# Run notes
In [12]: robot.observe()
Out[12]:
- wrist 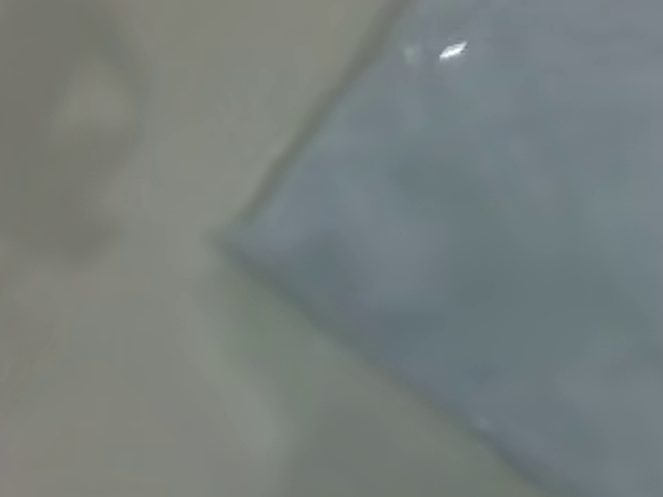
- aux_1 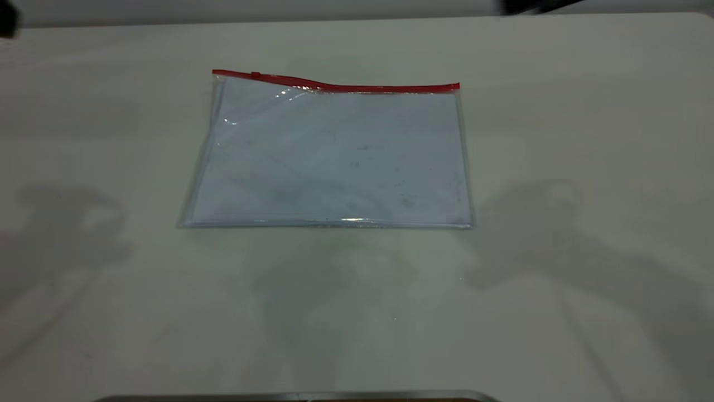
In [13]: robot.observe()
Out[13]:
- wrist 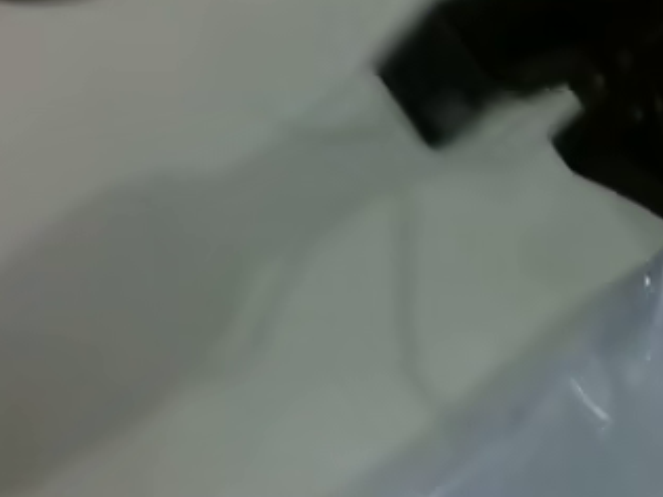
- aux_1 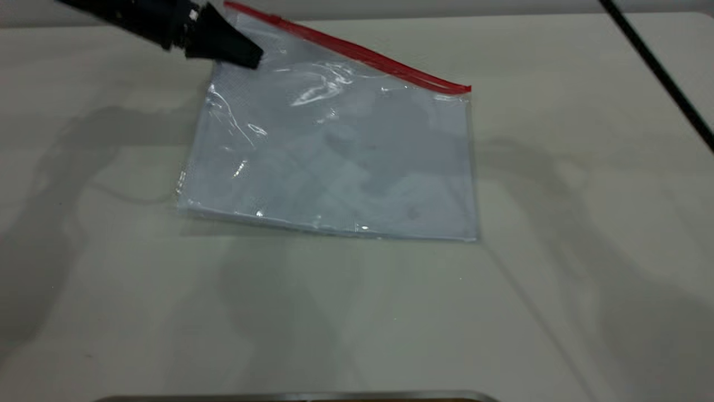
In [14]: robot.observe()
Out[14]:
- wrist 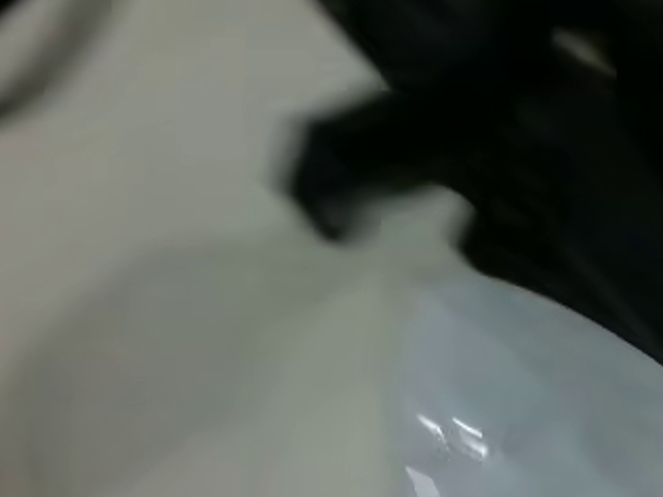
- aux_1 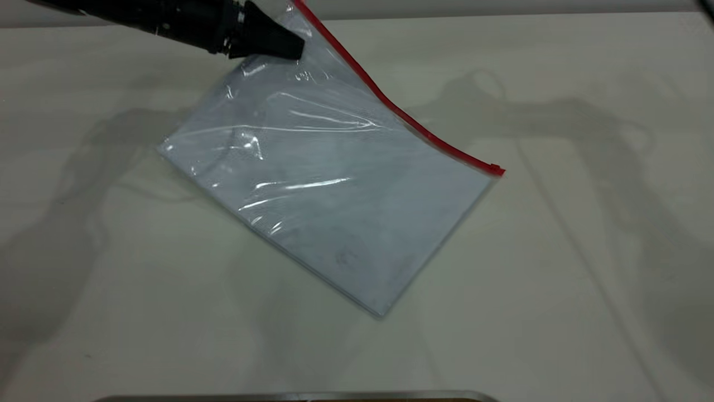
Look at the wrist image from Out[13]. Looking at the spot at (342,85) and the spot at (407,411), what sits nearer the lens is the spot at (407,411).
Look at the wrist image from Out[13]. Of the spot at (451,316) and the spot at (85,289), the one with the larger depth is the spot at (85,289).
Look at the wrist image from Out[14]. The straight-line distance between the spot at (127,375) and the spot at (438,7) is 30 cm.
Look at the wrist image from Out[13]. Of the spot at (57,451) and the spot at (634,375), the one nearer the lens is the spot at (634,375).
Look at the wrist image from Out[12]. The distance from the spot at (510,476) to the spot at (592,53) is 15 cm.
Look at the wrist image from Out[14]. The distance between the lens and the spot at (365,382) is 48 cm.
